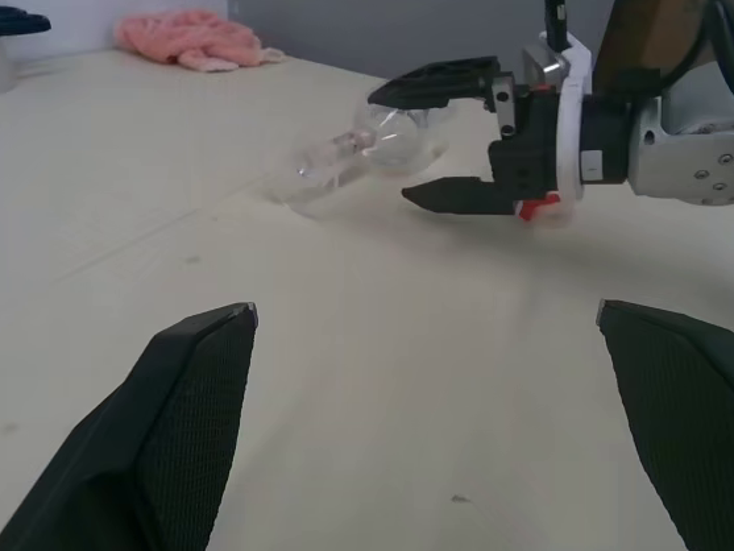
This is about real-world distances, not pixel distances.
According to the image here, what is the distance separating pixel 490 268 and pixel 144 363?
0.254 m

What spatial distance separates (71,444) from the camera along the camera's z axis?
62mm

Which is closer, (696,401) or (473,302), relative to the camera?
(696,401)

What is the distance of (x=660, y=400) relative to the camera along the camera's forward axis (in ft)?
0.263

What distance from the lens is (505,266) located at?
0.307 m

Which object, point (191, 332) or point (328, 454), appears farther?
point (328, 454)

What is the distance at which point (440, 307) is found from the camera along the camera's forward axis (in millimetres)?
270

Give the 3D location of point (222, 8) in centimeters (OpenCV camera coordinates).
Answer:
(-23.3, -43.1, 84.5)

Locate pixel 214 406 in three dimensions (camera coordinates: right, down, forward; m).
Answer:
(-0.023, 0.020, 0.080)

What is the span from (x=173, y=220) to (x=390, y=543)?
0.241 m

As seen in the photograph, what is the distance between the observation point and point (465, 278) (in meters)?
0.294

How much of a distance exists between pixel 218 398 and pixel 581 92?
24.6cm

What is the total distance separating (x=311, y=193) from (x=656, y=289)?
230 mm

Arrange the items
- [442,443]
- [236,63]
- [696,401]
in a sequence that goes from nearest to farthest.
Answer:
[696,401]
[442,443]
[236,63]

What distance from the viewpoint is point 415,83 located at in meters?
0.277

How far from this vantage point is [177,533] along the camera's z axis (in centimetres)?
6.7

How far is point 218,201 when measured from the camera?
1.167 feet
